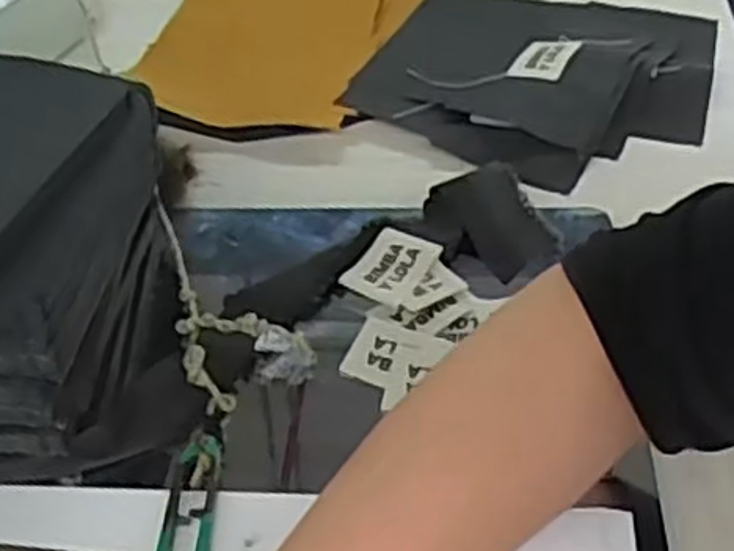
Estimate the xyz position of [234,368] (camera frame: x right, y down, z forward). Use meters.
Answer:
(-0.063, 0.044, 0.489)

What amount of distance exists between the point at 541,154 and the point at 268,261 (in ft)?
0.600

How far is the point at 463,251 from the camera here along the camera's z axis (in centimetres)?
53.1

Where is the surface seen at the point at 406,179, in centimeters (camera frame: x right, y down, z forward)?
(2.4, -5.8, 60.9)

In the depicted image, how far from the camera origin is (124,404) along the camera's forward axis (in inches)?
18.57

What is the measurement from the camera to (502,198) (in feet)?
1.813

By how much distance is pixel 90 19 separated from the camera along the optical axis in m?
0.719

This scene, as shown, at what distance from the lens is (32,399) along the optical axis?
0.416 m

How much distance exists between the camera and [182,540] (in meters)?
0.424

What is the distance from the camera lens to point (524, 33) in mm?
700

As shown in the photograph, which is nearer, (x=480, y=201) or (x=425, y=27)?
(x=480, y=201)

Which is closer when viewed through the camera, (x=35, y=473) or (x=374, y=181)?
(x=35, y=473)

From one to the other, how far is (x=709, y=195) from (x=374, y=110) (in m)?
0.320

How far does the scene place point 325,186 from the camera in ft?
1.988

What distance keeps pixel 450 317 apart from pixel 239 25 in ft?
1.056

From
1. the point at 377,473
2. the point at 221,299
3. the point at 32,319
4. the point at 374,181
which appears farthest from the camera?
the point at 374,181

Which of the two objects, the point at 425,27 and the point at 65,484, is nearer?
the point at 65,484

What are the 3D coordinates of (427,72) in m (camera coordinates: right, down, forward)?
(0.040, -0.133, 0.664)

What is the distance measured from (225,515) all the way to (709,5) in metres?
0.541

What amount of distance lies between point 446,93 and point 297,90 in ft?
0.387

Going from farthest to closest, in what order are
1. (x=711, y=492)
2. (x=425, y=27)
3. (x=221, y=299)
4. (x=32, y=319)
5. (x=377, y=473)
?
(x=425, y=27) → (x=221, y=299) → (x=711, y=492) → (x=32, y=319) → (x=377, y=473)

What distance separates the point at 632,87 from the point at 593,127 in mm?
49

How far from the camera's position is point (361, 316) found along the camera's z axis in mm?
511
